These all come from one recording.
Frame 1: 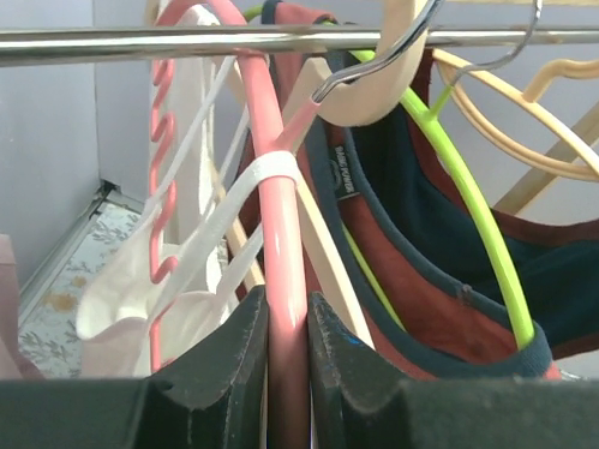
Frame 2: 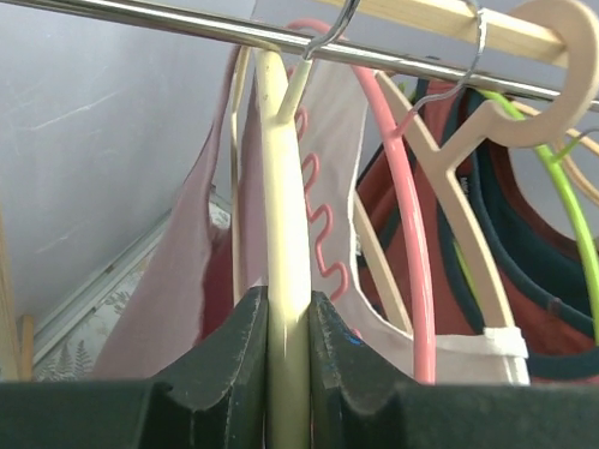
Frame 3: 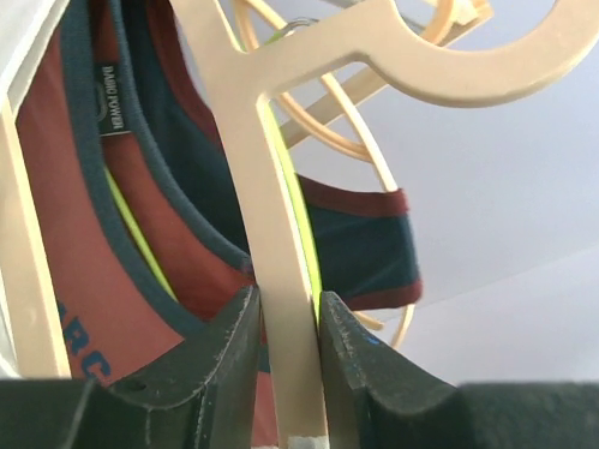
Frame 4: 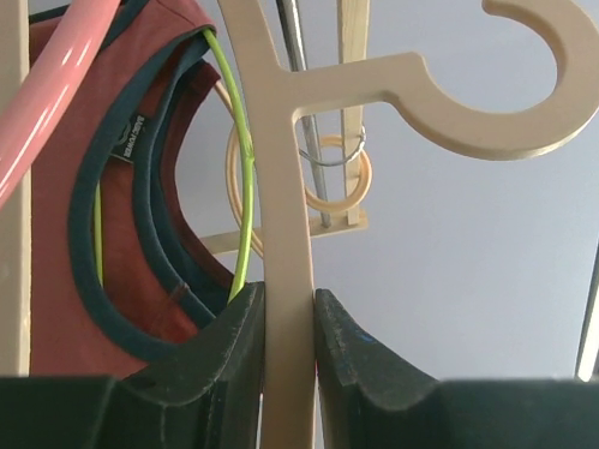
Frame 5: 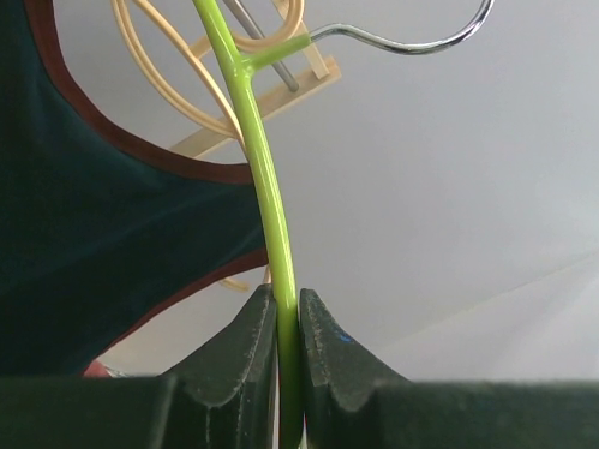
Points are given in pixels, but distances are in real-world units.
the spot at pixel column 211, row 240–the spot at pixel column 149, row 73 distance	134 millimetres
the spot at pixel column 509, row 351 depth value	865 millimetres
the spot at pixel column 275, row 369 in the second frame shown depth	114 millimetres
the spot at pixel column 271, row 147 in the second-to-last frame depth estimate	156 millimetres
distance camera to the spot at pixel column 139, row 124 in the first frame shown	696 millimetres
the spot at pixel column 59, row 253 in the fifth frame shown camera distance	358 millimetres
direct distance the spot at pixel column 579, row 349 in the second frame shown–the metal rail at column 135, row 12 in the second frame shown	341 millimetres
